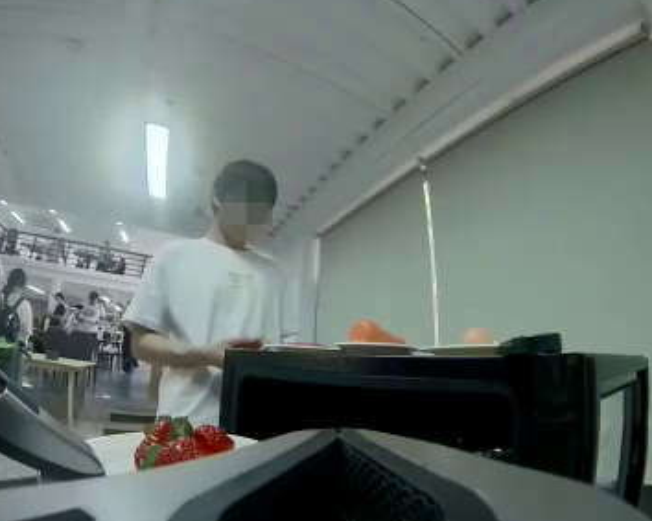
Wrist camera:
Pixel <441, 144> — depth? 5.9 feet
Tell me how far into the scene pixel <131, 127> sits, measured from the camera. 6.8 feet
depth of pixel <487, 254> 4.7 feet
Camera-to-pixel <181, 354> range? 1.8 feet
